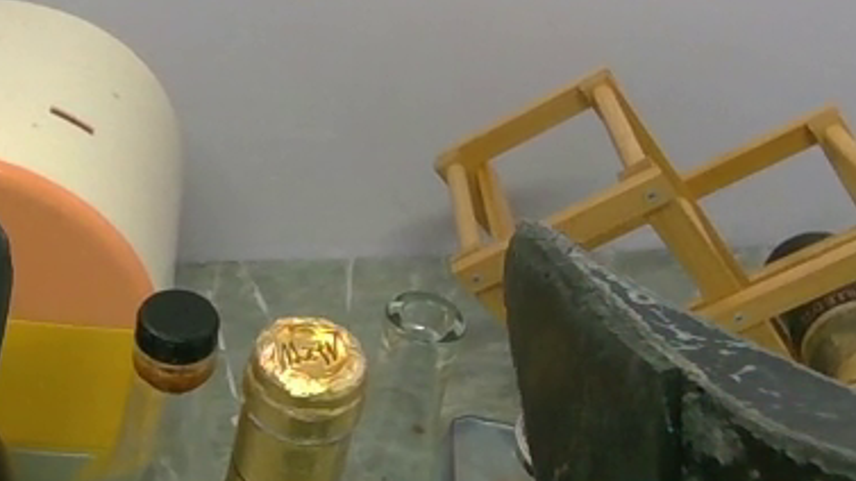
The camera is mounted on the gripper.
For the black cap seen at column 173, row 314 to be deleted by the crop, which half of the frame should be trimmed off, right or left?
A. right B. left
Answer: B. left
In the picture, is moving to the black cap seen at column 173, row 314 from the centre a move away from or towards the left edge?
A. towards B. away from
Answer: A. towards
